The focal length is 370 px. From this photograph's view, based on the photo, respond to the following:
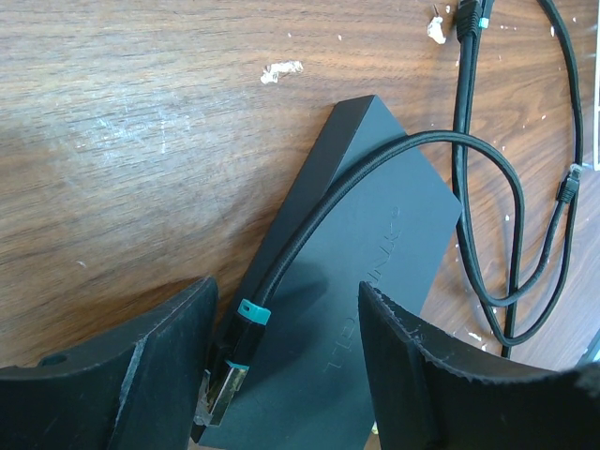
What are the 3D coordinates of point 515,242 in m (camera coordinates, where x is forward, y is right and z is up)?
(0.313, 0.181, -0.012)

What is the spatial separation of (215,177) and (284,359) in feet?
0.259

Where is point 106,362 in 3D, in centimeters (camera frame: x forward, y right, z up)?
(6.9, -3.8, -2.6)

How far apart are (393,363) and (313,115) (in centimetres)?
12.2

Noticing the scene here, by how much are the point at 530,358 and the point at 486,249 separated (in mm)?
185

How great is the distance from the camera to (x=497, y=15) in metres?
0.268

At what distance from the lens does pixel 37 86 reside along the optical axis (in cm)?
11.0

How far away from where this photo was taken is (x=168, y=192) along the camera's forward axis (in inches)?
5.40

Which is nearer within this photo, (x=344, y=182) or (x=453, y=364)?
(x=453, y=364)

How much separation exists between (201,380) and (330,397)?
0.216 ft

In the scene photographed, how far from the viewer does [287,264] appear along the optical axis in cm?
14.0

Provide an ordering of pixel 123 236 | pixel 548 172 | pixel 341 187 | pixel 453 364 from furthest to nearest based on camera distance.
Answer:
pixel 548 172, pixel 341 187, pixel 123 236, pixel 453 364

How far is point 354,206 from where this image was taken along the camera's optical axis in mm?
162

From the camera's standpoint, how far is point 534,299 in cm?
38.2

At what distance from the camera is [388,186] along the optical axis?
173mm

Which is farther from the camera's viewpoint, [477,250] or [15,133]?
[477,250]

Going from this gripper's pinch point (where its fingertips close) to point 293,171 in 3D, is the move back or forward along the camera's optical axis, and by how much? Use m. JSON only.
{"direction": "forward", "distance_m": 0.023}

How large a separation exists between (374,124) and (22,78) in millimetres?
128

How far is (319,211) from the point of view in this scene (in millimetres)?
147

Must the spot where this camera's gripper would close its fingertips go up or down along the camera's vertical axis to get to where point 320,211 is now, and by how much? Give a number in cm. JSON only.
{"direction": "up", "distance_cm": 3.1}

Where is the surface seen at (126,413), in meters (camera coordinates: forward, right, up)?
(0.073, -0.036, -0.038)

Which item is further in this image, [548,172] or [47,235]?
[548,172]

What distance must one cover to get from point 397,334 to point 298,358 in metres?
0.073

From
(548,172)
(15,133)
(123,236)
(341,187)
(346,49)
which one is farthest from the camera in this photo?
(548,172)

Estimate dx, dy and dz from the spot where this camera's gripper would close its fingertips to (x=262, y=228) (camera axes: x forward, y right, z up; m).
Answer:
(0.017, -0.012, 0.024)

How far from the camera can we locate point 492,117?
0.922ft

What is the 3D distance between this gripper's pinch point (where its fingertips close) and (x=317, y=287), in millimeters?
14
